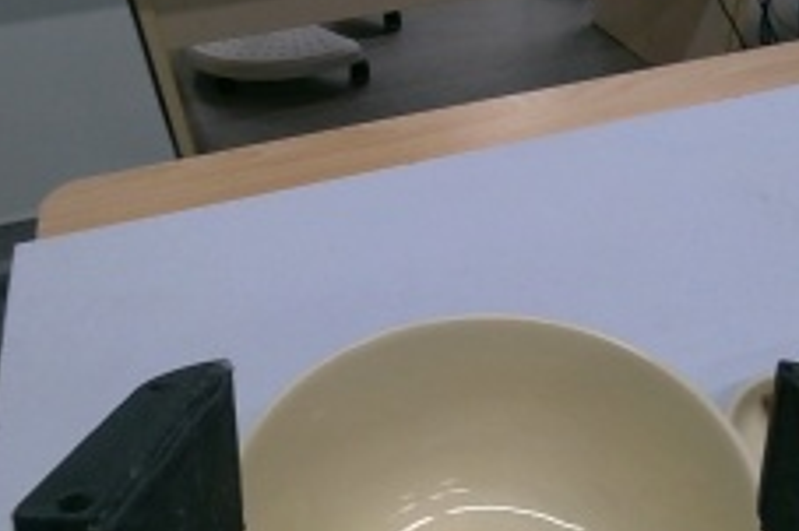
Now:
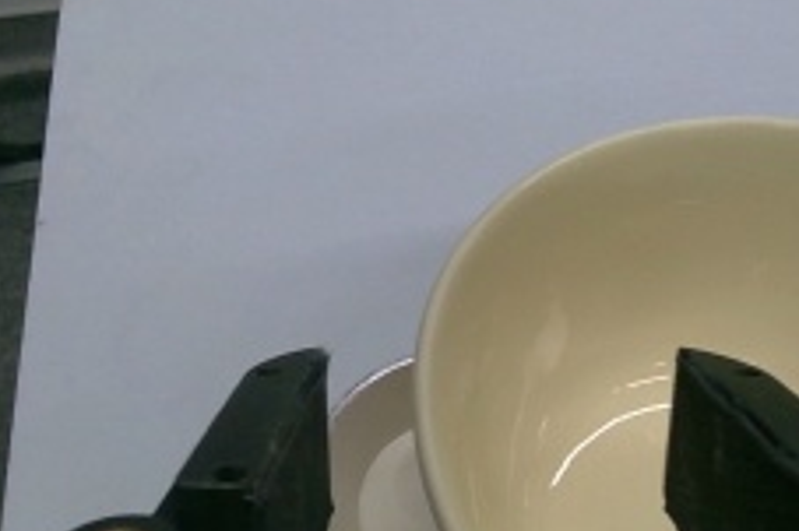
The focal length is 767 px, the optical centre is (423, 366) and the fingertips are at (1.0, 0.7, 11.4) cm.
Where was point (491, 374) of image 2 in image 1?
[290, 504]
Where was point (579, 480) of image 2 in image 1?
out of view
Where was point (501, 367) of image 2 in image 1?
[300, 499]
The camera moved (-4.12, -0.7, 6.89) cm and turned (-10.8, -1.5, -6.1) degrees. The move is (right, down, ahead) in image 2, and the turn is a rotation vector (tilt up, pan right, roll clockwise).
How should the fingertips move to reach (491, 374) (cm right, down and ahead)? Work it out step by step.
Match in image 1: (290, 504)
Lens distortion: small
Without the rotation = (290, 504) rotated by (10.8, 1.5, 6.1) degrees = (306, 344)
Disparity in x = 306 − 491 = -185 px
Pixels from centre = 306 − 423 = -117 px
Depth = (focal length × move right − pixels from centre × move ahead) / disparity = (767 × (-4.12) − (-117) × 6.89) / (-185) = (-3160.04 − (-806.13)) / (-185) = -2353.91 / (-185) = 12.7 cm
Right of the camera = (x − centre x) × depth / focal length = (491 − 423) × 12.7 / 767 = 1.1 cm
Down from the camera = (y − centre y) × depth / focal length = (374 − 366) × 12.7 / 767 = 0.1 cm
Offset = (right, down, depth) − fingertips = (1.1, 0.1, 12.7) − (1.0, 0.7, 11.4) = (0.1, -0.6, 1.3) cm
Would closing now pinch that exact spot? maybe
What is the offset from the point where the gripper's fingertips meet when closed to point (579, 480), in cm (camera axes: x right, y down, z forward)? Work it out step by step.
Match in image 1: out of view, so can't triangulate
Estimated depth ≈ 15.7 cm
Right of the camera = (x − centre x) × depth / focal length = (579 − 423) × 15.7 / 767 = 3.2 cm
Down from the camera = (y − centre y) × depth / focal length = (480 − 366) × 15.7 / 767 = 2.3 cm
Offset = (right, down, depth) − fingertips = (3.2, 2.3, 15.7) − (1.0, 0.7, 11.4) = (2.2, 1.6, 4.3) cm
Would closing now pinch that exact spot? no
